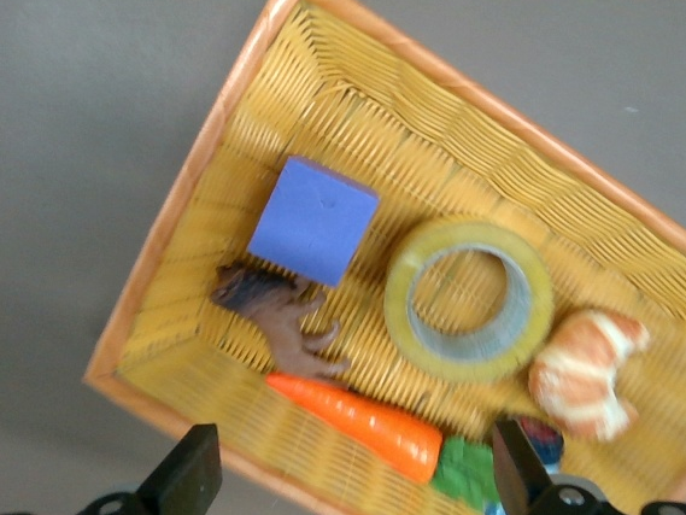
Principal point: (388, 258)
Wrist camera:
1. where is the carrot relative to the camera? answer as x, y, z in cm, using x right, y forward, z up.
1.1, 34.2, -13.4
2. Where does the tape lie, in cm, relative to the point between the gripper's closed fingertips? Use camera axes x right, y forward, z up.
7.8, 15.8, -0.6
